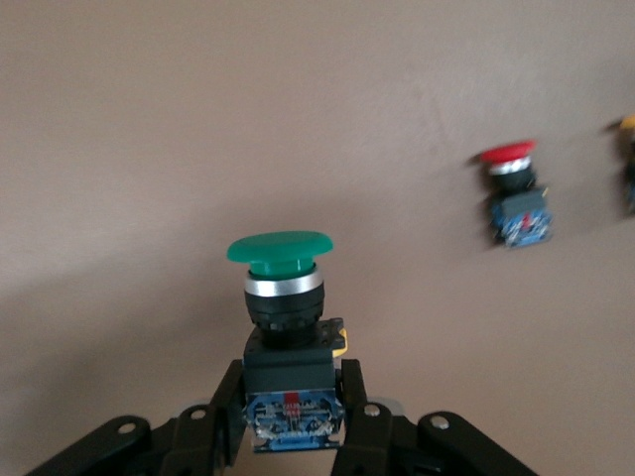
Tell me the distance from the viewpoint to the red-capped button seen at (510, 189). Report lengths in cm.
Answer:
Roughly 28.8 centimetres.
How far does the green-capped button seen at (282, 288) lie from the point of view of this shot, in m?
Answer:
About 0.131 metres.
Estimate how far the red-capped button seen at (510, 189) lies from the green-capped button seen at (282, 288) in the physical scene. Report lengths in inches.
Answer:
About 9.0 inches apart.
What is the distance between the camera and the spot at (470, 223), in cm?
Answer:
It's roughly 31.8 centimetres from the lens.
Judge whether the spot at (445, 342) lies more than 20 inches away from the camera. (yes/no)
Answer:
No
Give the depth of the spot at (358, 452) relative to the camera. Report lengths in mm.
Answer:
Roughly 91 millimetres from the viewpoint.
